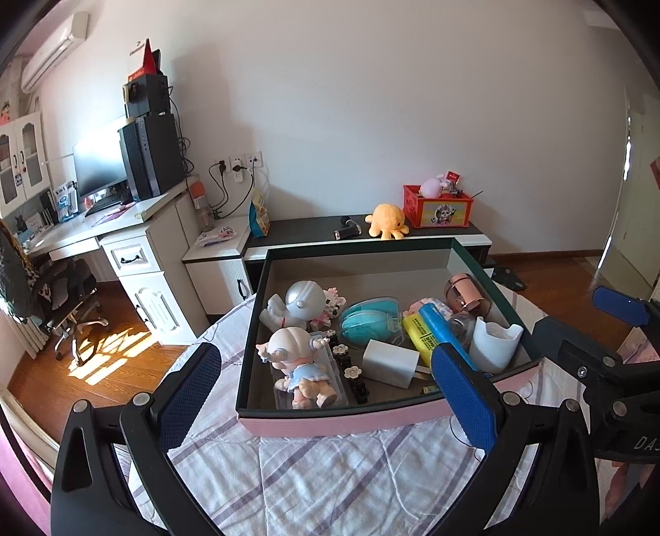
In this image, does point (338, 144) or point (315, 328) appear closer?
point (315, 328)

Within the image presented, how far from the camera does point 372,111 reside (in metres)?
1.059

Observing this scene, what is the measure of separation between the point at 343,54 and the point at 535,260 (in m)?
2.037

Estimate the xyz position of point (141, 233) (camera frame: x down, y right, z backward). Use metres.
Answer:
(-0.144, -0.686, -0.770)

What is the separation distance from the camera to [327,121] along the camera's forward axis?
108.3 cm

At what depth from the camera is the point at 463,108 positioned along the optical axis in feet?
3.352

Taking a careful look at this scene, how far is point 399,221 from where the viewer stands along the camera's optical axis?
1084 mm

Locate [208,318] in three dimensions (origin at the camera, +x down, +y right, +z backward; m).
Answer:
(0.252, -0.618, -1.247)

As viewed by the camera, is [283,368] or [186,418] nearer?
[186,418]

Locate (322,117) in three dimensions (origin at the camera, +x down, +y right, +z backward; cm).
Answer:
(-74.7, -0.8, -107.2)

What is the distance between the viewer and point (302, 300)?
0.255 m

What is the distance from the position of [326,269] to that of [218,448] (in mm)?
272

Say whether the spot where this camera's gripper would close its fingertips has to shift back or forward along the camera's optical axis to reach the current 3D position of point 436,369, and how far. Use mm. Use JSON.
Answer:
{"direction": "back", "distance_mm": 31}

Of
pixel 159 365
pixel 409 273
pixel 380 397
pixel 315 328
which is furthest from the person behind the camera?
pixel 159 365

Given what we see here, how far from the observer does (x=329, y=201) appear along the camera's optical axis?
1.317 metres

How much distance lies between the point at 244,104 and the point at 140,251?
835mm

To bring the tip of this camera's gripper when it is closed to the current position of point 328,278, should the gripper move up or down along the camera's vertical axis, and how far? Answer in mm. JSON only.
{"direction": "up", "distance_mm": 25}

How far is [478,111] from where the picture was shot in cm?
102.0

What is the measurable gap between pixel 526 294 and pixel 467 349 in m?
1.580

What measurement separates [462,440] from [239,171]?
133.2cm

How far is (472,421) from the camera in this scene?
0.065 meters

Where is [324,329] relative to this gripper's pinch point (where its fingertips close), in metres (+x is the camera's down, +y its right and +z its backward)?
(0.030, 0.001, -0.148)

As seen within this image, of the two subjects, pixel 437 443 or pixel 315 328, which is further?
pixel 315 328

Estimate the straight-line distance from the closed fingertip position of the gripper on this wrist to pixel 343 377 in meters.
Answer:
0.120

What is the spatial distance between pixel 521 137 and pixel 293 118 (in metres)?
1.403

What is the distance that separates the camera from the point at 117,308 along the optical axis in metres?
1.399

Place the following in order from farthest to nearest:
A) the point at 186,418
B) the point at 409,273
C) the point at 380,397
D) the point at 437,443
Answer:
1. the point at 409,273
2. the point at 380,397
3. the point at 437,443
4. the point at 186,418
